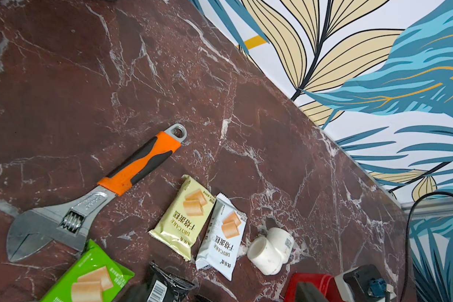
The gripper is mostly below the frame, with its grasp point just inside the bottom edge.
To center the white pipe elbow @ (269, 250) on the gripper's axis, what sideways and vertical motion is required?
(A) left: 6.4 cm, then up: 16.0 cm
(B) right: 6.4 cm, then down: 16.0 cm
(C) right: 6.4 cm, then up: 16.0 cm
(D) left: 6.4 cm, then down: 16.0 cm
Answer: B
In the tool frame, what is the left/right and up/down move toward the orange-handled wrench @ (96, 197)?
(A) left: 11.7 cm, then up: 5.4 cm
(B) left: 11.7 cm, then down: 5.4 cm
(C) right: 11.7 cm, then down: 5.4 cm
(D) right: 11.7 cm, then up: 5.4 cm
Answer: B
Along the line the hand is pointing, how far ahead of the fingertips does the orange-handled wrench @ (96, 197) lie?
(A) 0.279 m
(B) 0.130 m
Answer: B
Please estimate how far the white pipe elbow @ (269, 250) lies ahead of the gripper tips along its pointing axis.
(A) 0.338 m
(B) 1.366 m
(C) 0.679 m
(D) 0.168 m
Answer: D
